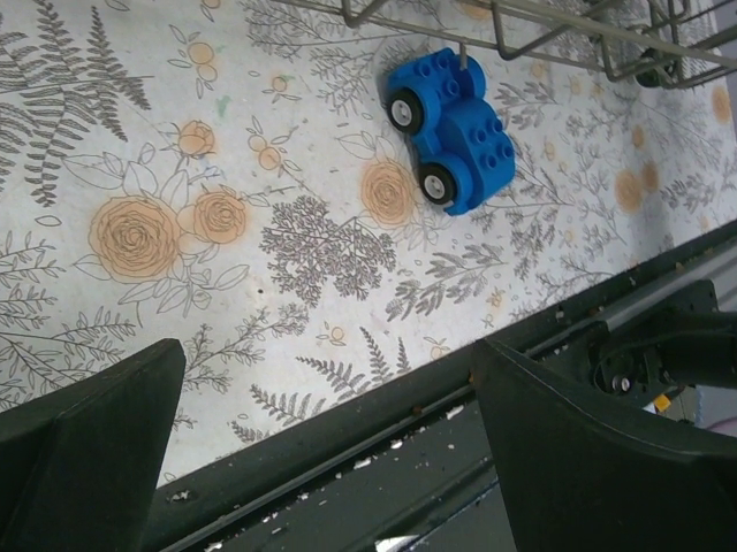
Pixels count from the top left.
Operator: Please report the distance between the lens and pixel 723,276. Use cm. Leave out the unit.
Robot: 53.4
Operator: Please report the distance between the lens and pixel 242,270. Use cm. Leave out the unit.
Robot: 24.8
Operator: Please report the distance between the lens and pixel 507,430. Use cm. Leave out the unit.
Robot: 12.2
